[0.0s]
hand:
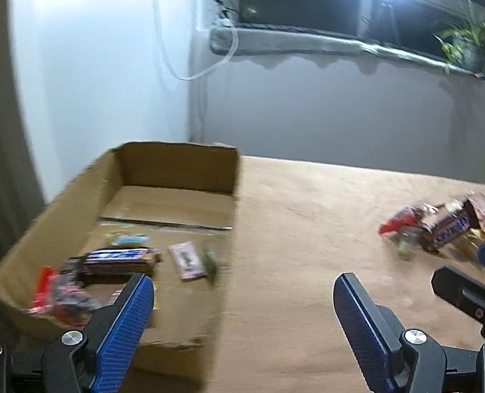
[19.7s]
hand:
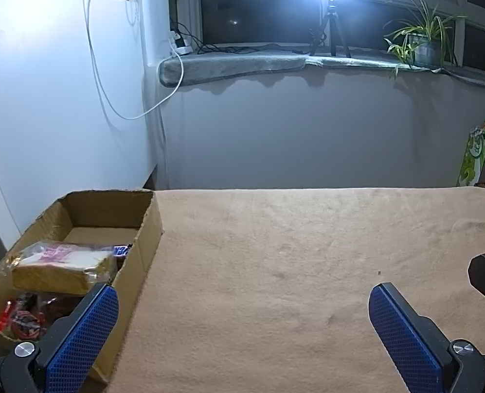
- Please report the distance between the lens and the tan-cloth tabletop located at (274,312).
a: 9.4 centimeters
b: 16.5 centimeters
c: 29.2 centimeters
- c
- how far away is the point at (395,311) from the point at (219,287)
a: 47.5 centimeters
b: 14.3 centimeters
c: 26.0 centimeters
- c
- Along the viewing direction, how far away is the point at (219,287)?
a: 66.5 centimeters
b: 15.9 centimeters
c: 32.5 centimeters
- c
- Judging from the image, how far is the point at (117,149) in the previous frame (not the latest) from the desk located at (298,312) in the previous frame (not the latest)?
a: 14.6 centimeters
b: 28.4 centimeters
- b
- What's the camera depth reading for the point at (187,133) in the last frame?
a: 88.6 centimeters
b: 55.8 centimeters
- a
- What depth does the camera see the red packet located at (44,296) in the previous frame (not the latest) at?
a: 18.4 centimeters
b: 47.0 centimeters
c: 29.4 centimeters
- a
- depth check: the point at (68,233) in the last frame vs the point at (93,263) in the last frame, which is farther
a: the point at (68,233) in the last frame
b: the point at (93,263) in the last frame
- a
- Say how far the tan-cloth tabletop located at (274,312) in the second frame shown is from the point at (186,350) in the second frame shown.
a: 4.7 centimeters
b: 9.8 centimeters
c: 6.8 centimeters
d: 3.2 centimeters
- b
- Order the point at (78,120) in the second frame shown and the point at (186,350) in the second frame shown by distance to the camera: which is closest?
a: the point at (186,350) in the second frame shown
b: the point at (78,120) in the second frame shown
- a
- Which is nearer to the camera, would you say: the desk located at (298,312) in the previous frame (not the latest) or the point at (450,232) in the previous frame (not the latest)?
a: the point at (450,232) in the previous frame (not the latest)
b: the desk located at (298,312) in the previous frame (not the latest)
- b
